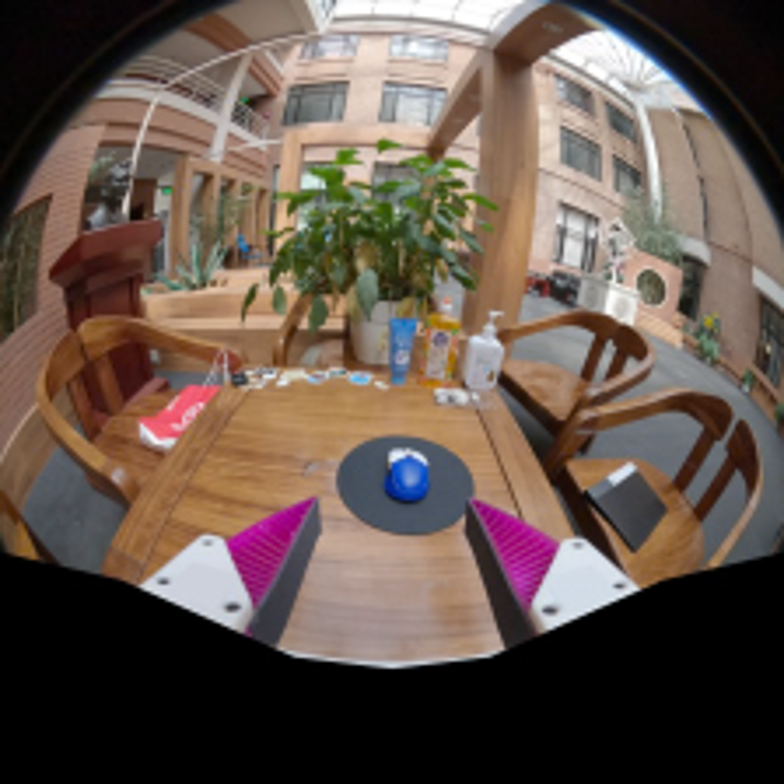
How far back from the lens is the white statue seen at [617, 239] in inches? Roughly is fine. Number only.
171
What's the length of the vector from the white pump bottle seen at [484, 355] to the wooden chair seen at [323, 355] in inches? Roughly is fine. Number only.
33
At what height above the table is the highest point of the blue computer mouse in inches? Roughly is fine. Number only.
2
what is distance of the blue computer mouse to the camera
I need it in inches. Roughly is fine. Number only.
16
